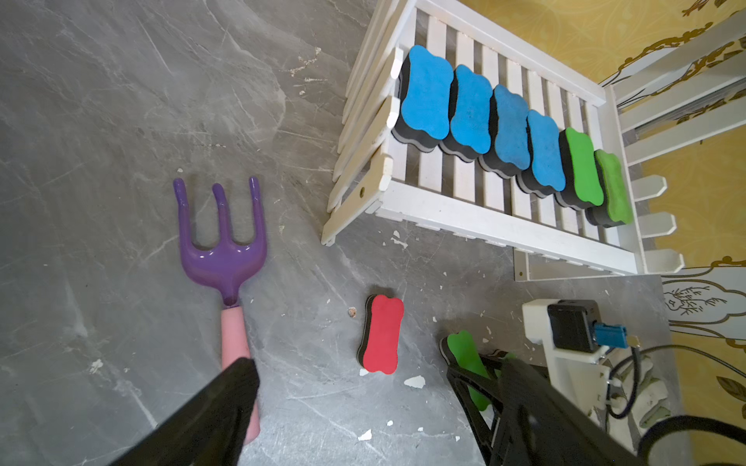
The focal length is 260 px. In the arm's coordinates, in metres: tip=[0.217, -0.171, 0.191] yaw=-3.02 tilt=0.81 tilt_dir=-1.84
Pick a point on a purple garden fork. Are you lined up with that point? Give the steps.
Purple garden fork: at (221, 267)
Going straight down, the gripper lands at: (305, 327)
Offset right in the image ~ -0.080 m
Offset up in the image ~ 0.053 m
Image right, in the arm's axes = (cos(yaw), sin(yaw)) = (cos(-3.02), sin(-3.02)) = (-0.993, -0.121)
Image up, in the arm's axes = (-sin(yaw), cos(yaw)) = (0.121, -0.993)
Move = offset right * image right + offset up * image up = -0.080 * (-0.993, -0.121) + 0.053 * (0.121, -0.993) = (0.086, -0.043) m
New position = tip + move = (0.217, -0.171) + (0.086, -0.043) = (0.303, -0.214) m
Distance to move = sqrt(0.086**2 + (-0.043)**2) = 0.096 m
Lined up (within 0.02 m)? 0.096 >= 0.02, so no
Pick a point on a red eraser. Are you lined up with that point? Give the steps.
Red eraser: at (377, 356)
Going straight down, the gripper lands at: (305, 327)
Offset right in the image ~ 0.069 m
Offset up in the image ~ -0.027 m
Image right, in the arm's axes = (cos(yaw), sin(yaw)) = (cos(-3.02), sin(-3.02)) = (-0.993, -0.121)
Image up, in the arm's axes = (-sin(yaw), cos(yaw)) = (0.121, -0.993)
Move = offset right * image right + offset up * image up = 0.069 * (-0.993, -0.121) + (-0.027) * (0.121, -0.993) = (-0.072, 0.018) m
New position = tip + move = (0.217, -0.171) + (-0.072, 0.018) = (0.145, -0.153) m
Distance to move = sqrt((-0.072)**2 + 0.018**2) = 0.074 m
Lined up (within 0.02 m)? 0.074 >= 0.02, so no
